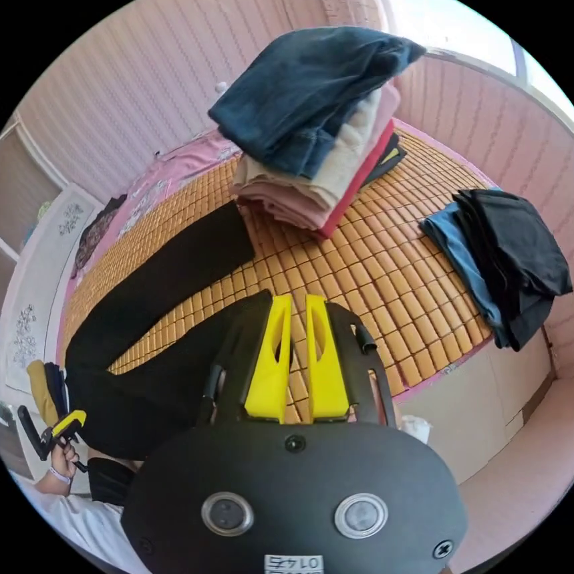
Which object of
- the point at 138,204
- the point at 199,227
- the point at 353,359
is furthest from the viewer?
the point at 138,204

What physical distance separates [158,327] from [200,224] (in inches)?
9.76

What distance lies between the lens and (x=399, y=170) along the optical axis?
0.325 m

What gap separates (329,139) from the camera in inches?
6.77

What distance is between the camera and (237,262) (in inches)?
12.56

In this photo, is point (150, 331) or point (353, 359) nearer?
point (353, 359)

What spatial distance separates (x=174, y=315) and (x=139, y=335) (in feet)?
0.391

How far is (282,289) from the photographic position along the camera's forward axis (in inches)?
10.76

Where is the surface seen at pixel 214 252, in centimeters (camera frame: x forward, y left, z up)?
(34.8, 14.1, 6.7)

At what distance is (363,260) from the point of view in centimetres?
25.4

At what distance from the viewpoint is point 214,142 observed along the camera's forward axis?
2.396 feet

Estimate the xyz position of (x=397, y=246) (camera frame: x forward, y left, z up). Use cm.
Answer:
(24.8, -16.4, 6.2)

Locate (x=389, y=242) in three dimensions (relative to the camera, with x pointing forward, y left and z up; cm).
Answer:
(25.3, -15.5, 6.9)

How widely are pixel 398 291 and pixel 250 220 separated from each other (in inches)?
11.83

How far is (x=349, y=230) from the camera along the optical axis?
0.925 feet

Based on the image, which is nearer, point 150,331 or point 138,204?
point 150,331

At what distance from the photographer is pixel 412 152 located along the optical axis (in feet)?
1.126

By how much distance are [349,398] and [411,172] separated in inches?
18.38

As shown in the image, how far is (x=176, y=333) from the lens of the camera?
29.8 centimetres

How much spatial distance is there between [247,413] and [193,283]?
32.2 cm

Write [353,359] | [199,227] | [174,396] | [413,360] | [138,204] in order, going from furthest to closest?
1. [138,204]
2. [199,227]
3. [174,396]
4. [413,360]
5. [353,359]

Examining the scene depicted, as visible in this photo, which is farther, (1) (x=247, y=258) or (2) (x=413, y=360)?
(1) (x=247, y=258)

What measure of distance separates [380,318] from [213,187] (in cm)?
54.6
